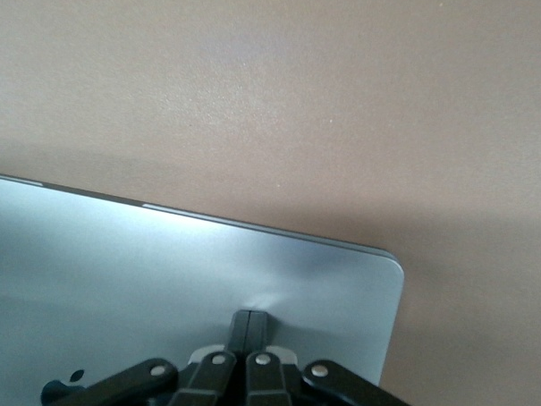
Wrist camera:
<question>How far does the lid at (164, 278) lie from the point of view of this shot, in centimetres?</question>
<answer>16.9 cm</answer>
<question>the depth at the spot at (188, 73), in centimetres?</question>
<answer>16.7 cm</answer>
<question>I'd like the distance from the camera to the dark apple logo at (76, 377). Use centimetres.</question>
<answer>17.9 cm</answer>
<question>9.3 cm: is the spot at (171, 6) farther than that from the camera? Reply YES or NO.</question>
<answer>YES</answer>
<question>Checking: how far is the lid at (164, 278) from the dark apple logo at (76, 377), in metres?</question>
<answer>0.075 m</answer>
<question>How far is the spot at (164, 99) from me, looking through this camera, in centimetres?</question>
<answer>17.0 cm</answer>
